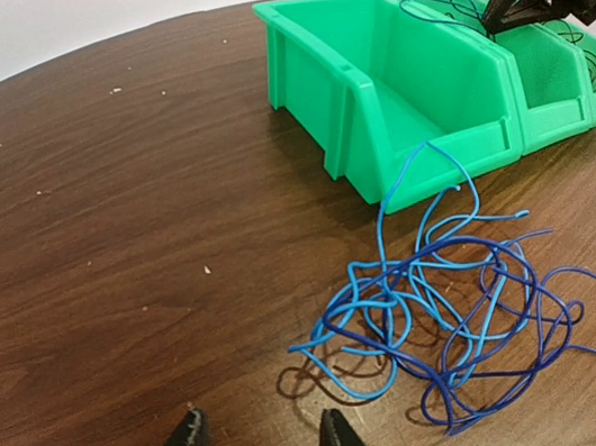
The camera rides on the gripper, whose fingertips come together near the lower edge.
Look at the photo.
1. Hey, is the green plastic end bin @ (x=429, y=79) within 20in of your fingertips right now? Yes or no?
yes
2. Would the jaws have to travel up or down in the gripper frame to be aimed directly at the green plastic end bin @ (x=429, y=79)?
up
